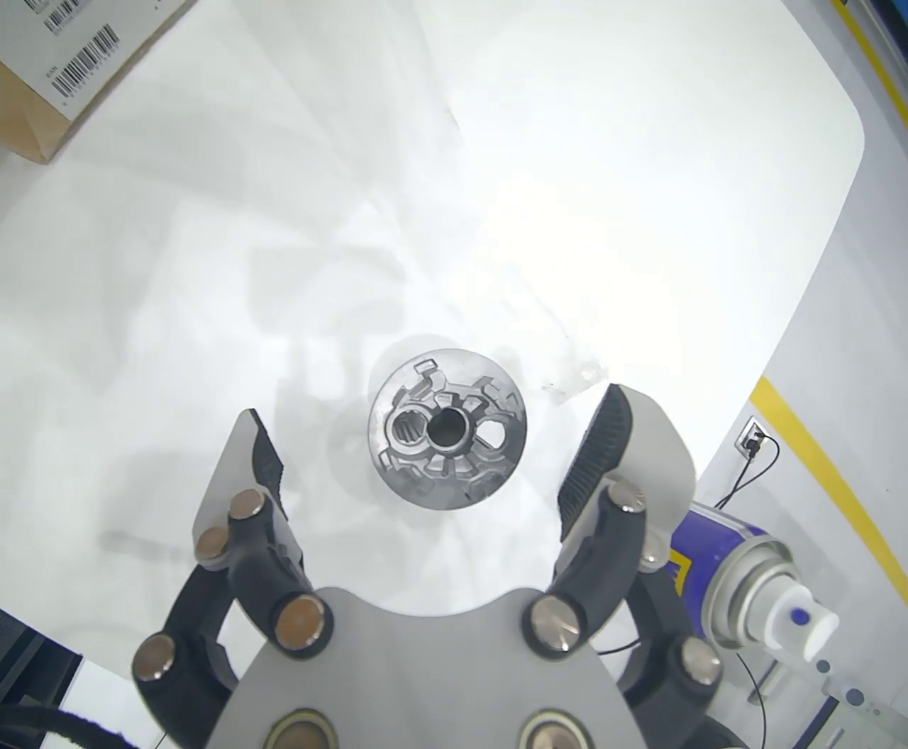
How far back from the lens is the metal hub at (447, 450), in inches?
4.9 inches.
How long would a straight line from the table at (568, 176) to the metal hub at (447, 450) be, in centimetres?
15.9 centimetres.
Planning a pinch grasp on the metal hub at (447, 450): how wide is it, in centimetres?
5.6 centimetres.
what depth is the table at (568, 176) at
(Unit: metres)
0.179 metres.
